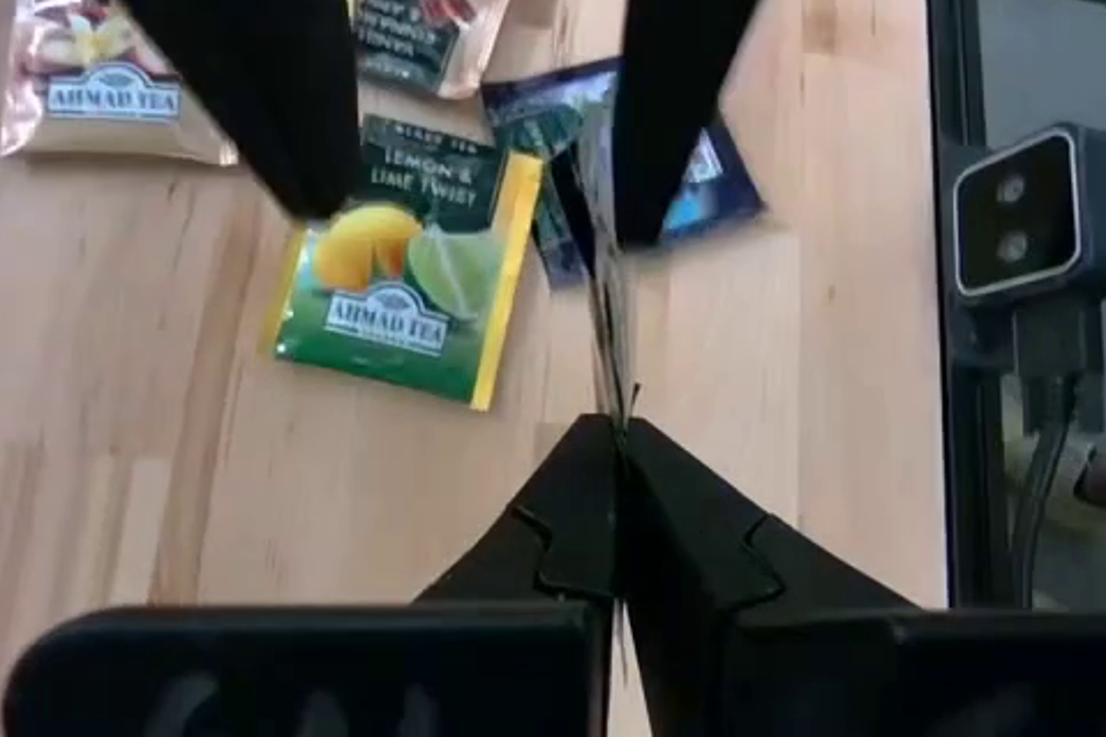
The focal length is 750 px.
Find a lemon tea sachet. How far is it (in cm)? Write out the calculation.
Location: (400, 273)
Edge pixels: (375, 378), (439, 132)
Span in pixels = sqrt((439 - 375)**2 + (378 - 132)**2) = 254 px
Physical span ~ 7.4 cm
Depth = focal length * physical span / span in pixels = 750 * 7.4 / 254 = 21.9 cm
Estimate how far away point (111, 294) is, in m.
0.198
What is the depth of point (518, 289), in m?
0.220
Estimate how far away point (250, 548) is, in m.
0.193
